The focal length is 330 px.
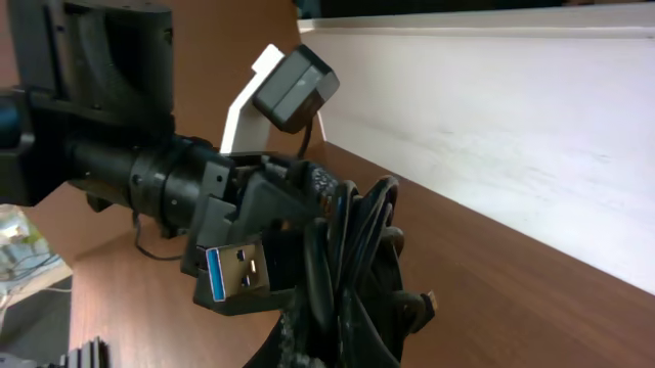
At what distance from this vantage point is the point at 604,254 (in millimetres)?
530

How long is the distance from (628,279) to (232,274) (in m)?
0.646

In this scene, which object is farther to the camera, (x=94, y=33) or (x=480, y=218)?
(x=480, y=218)

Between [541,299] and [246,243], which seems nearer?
[246,243]

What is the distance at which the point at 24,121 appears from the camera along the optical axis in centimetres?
17.7

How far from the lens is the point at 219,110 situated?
96.0 centimetres

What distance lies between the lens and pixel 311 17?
101.9 centimetres

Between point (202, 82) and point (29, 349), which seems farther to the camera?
point (29, 349)

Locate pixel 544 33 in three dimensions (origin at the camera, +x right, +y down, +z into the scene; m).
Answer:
(0.313, -0.212, 0.467)

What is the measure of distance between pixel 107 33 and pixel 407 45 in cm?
63.4

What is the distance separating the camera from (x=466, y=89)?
615 millimetres

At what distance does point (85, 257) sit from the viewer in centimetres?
86.1

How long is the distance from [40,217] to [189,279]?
43.0 cm

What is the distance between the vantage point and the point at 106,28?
6.11 inches

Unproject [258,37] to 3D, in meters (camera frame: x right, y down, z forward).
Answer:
(-0.191, -0.418, 0.953)

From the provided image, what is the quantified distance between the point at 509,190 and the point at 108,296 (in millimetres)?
860

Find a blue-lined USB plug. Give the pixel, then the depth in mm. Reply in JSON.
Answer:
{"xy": [233, 273], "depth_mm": 142}

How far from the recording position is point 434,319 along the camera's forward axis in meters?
0.532
